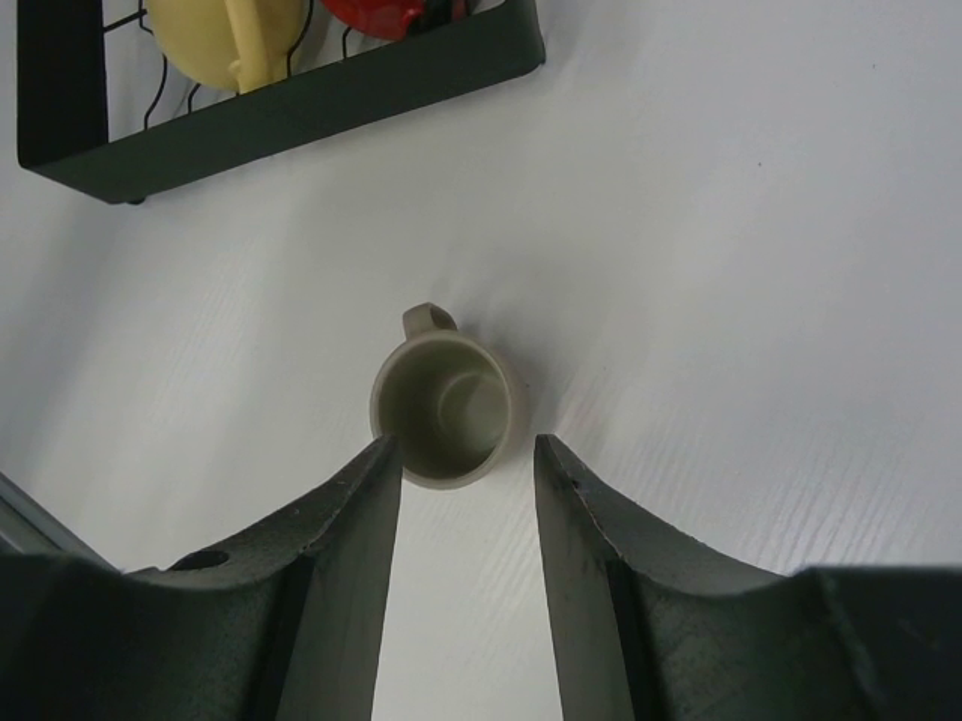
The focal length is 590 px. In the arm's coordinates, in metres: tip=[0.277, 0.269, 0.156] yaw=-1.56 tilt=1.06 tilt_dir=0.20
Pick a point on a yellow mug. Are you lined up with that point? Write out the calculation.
Yellow mug: at (226, 44)
Where the gripper would land if it went straight down: (564, 452)
Offset right in the picture ≈ -0.158 m
Offset up in the picture ≈ 0.204 m
Picture right, in the arm's axes = (cos(yaw), sin(yaw)) = (cos(-1.56), sin(-1.56)) = (0.011, -1.000)
Picture up, in the arm's axes = (-sin(yaw), cos(yaw)) = (1.000, 0.011)
Move = offset right × picture right + offset up × picture up = -0.158 × (0.011, -1.000) + 0.204 × (1.000, 0.011) = (0.202, 0.160) m
New position = tip + move = (0.277, 0.269) + (0.202, 0.160) = (0.479, 0.429) m
Length of the move = √(0.202² + 0.160²) = 0.258 m
Lined up (within 0.02 m)? 0.258 ≥ 0.02, so no
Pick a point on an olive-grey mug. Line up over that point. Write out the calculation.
Olive-grey mug: at (445, 397)
Where the gripper would land if it went straight down: (564, 452)
Offset right in the picture ≈ -0.058 m
Offset up in the picture ≈ 0.027 m
Picture right, in the arm's axes = (cos(yaw), sin(yaw)) = (cos(-1.56), sin(-1.56)) = (0.011, -1.000)
Picture up, in the arm's axes = (-sin(yaw), cos(yaw)) = (1.000, 0.011)
Move = offset right × picture right + offset up × picture up = -0.058 × (0.011, -1.000) + 0.027 × (1.000, 0.011) = (0.026, 0.058) m
New position = tip + move = (0.277, 0.269) + (0.026, 0.058) = (0.303, 0.327) m
Length of the move = √(0.026² + 0.058²) = 0.064 m
Lined up to begin with (within 0.02 m)? 0.064 ≥ 0.02, so no
